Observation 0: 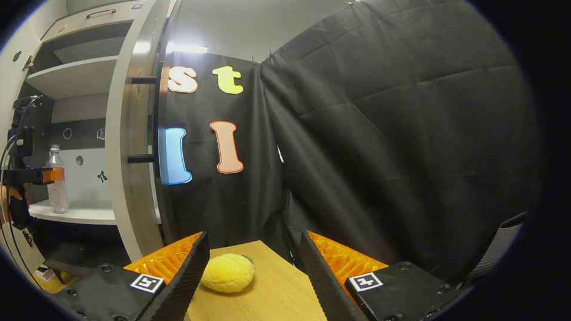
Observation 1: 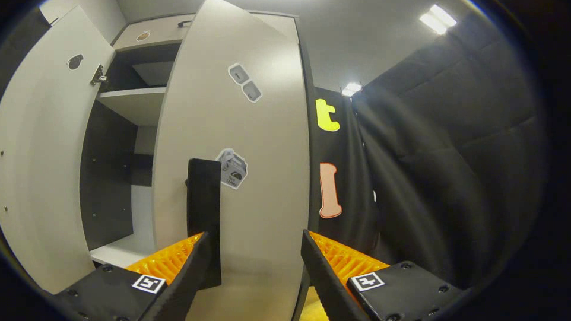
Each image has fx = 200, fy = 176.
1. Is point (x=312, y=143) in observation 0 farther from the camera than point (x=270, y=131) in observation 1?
yep
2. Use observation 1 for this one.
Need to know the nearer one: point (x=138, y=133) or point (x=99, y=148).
point (x=99, y=148)
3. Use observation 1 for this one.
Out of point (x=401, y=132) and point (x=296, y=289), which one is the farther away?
point (x=401, y=132)
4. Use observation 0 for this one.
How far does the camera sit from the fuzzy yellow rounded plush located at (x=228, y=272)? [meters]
0.462 m
